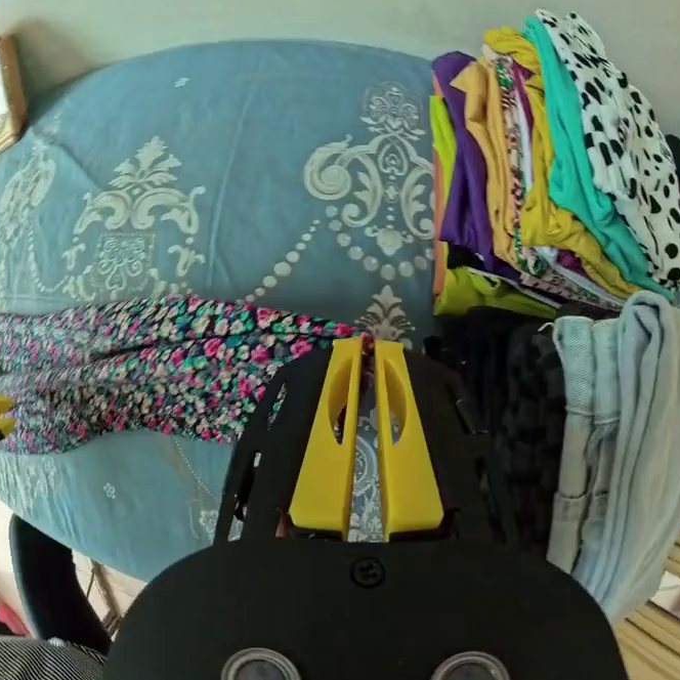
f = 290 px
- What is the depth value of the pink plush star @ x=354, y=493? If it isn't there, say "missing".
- missing
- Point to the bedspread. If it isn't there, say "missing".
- x=211, y=159
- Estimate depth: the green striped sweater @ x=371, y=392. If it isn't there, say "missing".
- missing
